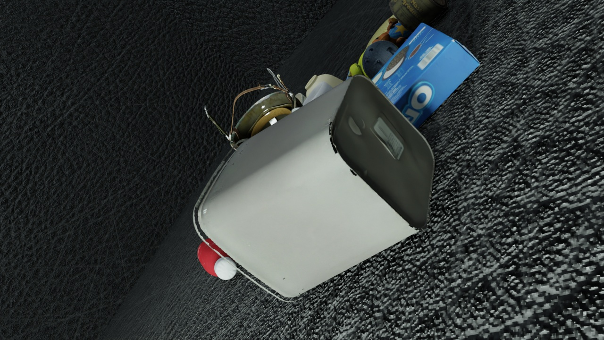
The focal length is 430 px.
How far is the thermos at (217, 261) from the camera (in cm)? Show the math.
Edge pixels: (198, 246), (232, 277)
Physical size parallel to the image plane ≈ 10.6 cm
Size in pixels = √((232 − 198)² + (277 − 246)²) = 46 px
Depth = focal length × physical size ÷ size in pixels = 430 × 10.6 ÷ 46 = 99.1 cm
